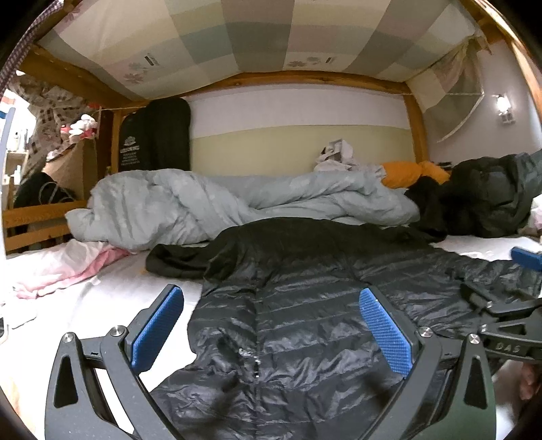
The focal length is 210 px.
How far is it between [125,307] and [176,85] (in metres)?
1.12

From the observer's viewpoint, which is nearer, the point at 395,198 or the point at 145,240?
the point at 145,240

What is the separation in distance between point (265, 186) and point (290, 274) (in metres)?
0.51

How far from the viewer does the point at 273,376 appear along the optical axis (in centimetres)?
15.6

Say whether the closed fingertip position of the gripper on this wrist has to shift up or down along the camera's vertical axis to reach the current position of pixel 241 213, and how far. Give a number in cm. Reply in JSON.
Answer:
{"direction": "up", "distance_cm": 7.6}

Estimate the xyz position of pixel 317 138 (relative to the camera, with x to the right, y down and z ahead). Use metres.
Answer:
(0.273, -0.504, 1.110)

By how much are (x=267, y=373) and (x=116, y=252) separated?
2.323ft

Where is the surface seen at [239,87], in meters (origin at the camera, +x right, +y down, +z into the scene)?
(-0.183, -0.836, 1.049)

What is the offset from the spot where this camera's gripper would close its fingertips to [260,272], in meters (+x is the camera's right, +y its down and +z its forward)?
(-0.017, 0.049, 0.240)

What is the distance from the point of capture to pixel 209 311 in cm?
26.6

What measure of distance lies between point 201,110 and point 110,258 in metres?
0.96

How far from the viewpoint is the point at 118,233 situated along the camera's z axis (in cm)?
60.1

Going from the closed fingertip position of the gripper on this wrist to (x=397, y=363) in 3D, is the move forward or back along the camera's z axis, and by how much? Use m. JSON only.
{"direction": "back", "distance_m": 0.073}

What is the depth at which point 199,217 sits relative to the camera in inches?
28.26

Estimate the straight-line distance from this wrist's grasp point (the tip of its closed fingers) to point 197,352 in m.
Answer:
0.13

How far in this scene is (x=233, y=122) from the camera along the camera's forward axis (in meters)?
1.09

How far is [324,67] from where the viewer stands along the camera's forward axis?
0.89 metres

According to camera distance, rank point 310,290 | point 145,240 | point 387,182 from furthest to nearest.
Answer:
point 387,182, point 145,240, point 310,290

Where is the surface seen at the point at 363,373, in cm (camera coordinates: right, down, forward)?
(8.3, 13.2, 13.8)

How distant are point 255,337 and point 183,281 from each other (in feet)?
0.89

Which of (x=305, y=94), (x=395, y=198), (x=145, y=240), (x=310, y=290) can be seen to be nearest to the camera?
(x=310, y=290)

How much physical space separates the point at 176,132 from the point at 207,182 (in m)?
0.55

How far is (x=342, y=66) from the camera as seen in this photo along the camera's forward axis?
2.808 ft

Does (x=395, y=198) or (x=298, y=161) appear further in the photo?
(x=298, y=161)

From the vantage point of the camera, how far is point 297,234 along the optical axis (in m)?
0.47

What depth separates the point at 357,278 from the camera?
33.1 cm
